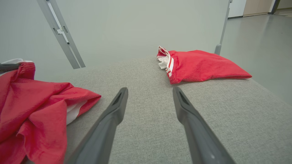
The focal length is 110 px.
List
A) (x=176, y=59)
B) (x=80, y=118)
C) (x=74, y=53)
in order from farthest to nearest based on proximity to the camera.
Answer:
(x=74, y=53)
(x=176, y=59)
(x=80, y=118)

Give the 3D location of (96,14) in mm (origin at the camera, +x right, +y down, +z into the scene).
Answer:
(-261, -364, 593)

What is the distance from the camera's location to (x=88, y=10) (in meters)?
0.575

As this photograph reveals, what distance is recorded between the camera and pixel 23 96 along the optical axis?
18.7 centimetres

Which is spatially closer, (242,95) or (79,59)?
(242,95)

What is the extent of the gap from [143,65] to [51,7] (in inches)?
23.43

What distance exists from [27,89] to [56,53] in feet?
1.948

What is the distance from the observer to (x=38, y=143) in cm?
16.0

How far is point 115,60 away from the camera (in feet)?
2.468

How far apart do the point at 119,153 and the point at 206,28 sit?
84.9 centimetres

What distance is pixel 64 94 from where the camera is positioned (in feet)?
0.701

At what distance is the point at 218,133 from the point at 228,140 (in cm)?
1.7

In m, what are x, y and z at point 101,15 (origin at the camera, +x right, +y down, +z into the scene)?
(-0.232, -0.364, 0.597)

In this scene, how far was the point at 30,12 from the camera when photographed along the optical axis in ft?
1.736

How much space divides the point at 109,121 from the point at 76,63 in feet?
2.593

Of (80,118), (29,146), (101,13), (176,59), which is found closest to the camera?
(29,146)

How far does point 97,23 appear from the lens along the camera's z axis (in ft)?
2.028

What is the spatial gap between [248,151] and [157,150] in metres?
0.130

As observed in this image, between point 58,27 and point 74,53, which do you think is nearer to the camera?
point 58,27

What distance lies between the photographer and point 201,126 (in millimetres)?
67

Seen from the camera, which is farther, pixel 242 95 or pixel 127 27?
pixel 127 27

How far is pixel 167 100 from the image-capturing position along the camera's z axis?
0.236 m

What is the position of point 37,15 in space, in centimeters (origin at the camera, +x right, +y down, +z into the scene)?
(-55.1, -34.2, 54.3)
